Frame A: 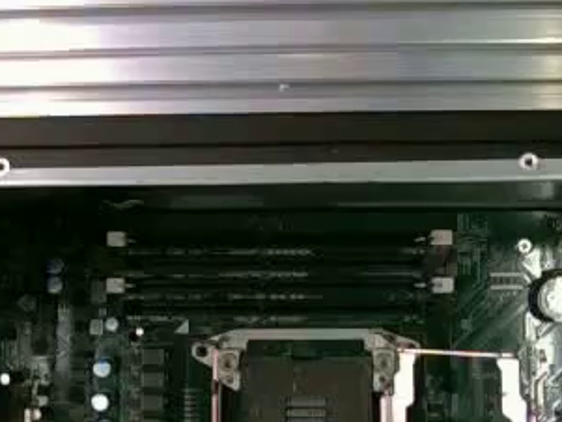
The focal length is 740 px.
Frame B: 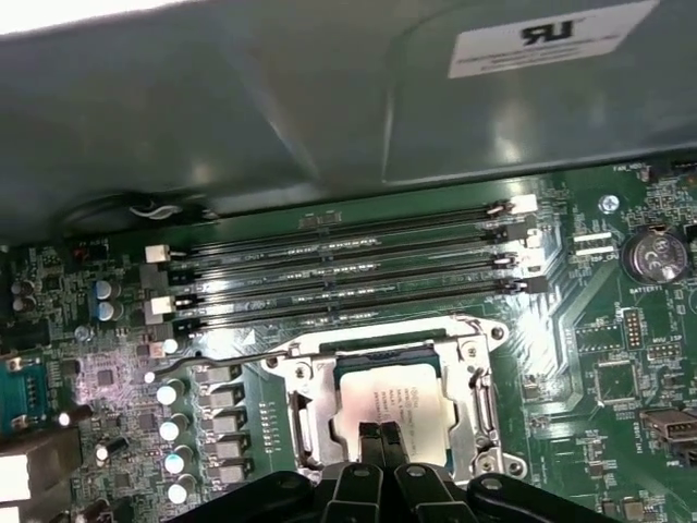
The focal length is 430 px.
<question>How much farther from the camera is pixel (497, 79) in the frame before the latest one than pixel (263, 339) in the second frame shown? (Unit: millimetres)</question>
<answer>182</answer>
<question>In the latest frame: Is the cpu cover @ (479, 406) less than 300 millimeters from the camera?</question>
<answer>Yes</answer>
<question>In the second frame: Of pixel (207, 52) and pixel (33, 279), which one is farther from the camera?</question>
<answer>pixel (33, 279)</answer>
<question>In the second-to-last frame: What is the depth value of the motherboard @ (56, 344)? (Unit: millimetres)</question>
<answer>337</answer>
